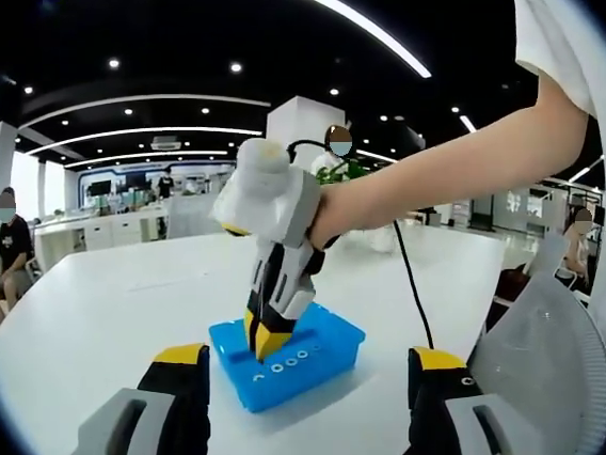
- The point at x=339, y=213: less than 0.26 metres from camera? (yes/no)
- yes
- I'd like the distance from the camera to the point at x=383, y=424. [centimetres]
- Close to 15.5 centimetres.
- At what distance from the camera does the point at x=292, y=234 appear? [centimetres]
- 17.1 centimetres.
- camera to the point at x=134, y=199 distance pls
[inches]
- I'd say 152.2 inches.
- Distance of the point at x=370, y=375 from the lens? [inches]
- That's 9.3 inches.
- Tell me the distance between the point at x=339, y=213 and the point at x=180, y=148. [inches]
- Looks like 214.5 inches.
